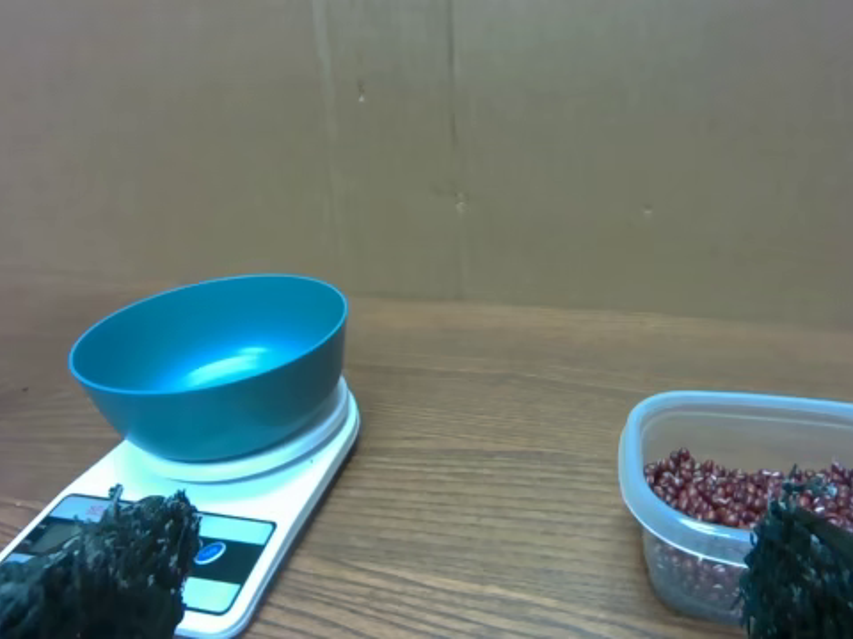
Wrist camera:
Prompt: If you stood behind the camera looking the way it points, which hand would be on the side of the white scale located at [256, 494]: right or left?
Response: left

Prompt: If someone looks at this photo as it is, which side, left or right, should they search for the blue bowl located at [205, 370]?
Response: left

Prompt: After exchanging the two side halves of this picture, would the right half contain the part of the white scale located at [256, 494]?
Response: yes

